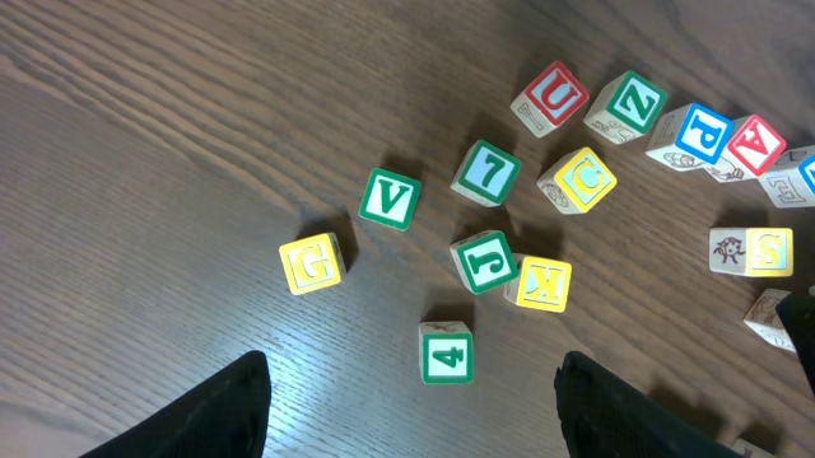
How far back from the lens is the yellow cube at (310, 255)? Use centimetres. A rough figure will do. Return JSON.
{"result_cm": 24}
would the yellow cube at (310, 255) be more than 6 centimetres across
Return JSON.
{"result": false}
